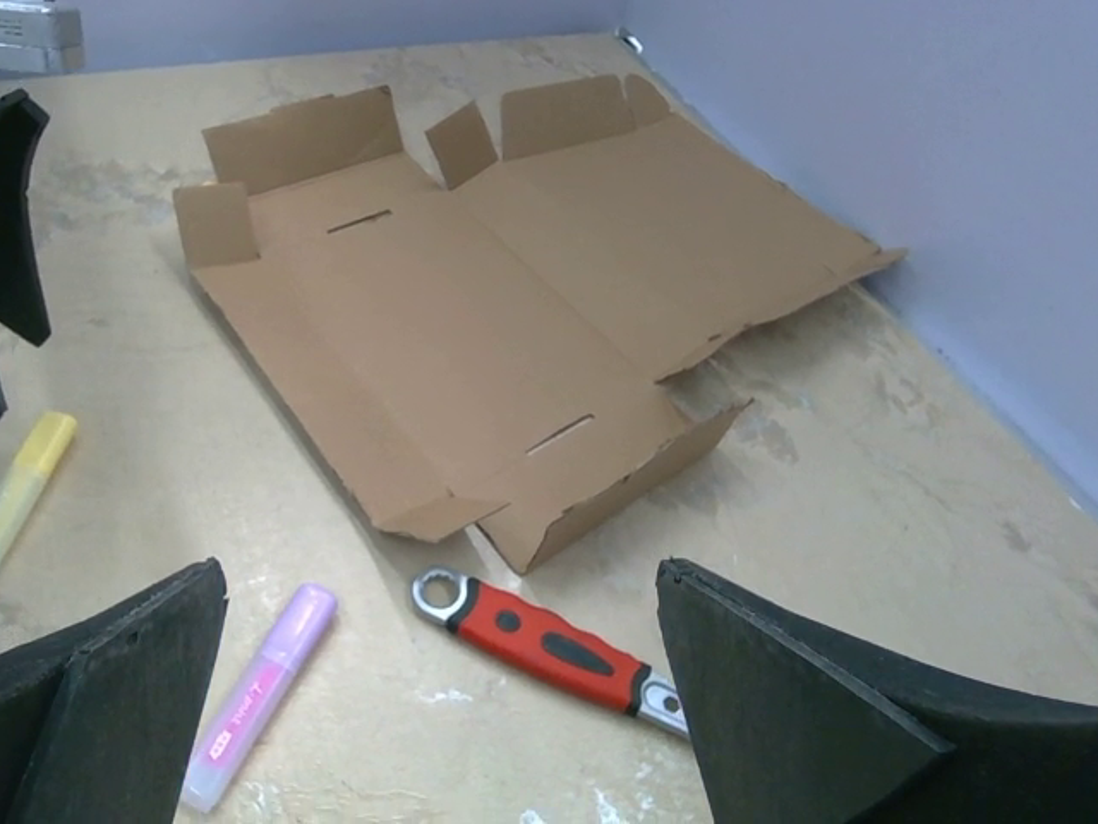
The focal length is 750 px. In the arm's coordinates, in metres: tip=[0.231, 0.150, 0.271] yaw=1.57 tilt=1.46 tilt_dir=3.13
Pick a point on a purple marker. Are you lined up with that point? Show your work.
Purple marker: at (263, 685)
Going straight down, the gripper lands at: (384, 806)
Gap right in the picture ≈ -0.063 m
Gap up in the picture ≈ 0.051 m
Picture right, in the arm's axes = (cos(yaw), sin(yaw)) = (cos(1.57), sin(1.57)) = (0.001, 1.000)
Picture up, in the arm's axes = (-sin(yaw), cos(yaw)) = (-1.000, 0.001)
Move = gap right × picture right + gap up × picture up = -0.063 × (0.001, 1.000) + 0.051 × (-1.000, 0.001) = (-0.051, -0.063) m
New position = tip + move = (0.231, 0.150) + (-0.051, -0.063) = (0.180, 0.087) m
Distance to move = √((-0.051)² + (-0.063)²) = 0.081 m
Lined up (within 0.02 m)? 0.081 ≥ 0.02, so no
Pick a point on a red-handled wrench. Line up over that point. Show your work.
Red-handled wrench: at (510, 627)
Going straight down, the gripper lands at: (384, 806)
Gap right in the picture ≈ 0.064 m
Gap up in the picture ≈ 0.089 m
Picture right, in the arm's axes = (cos(yaw), sin(yaw)) = (cos(1.57), sin(1.57)) = (0.001, 1.000)
Picture up, in the arm's axes = (-sin(yaw), cos(yaw)) = (-1.000, 0.001)
Move = gap right × picture right + gap up × picture up = 0.064 × (0.001, 1.000) + 0.089 × (-1.000, 0.001) = (-0.089, 0.064) m
New position = tip + move = (0.231, 0.150) + (-0.089, 0.064) = (0.142, 0.214) m
Distance to move = √((-0.089)² + 0.064²) = 0.110 m
Lined up already (within 0.02 m)? 0.110 ≥ 0.02, so no
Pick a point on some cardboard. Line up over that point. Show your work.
Cardboard: at (465, 316)
Going straight down, the gripper lands at: (384, 806)
Gap right in the picture ≈ 0.045 m
Gap up in the picture ≈ 0.335 m
Picture right, in the arm's axes = (cos(yaw), sin(yaw)) = (cos(1.57), sin(1.57)) = (0.001, 1.000)
Picture up, in the arm's axes = (-sin(yaw), cos(yaw)) = (-1.000, 0.001)
Move = gap right × picture right + gap up × picture up = 0.045 × (0.001, 1.000) + 0.335 × (-1.000, 0.001) = (-0.335, 0.045) m
New position = tip + move = (0.231, 0.150) + (-0.335, 0.045) = (-0.104, 0.195) m
Distance to move = √((-0.335)² + 0.045²) = 0.338 m
Lined up already (within 0.02 m)? 0.338 ≥ 0.02, so no
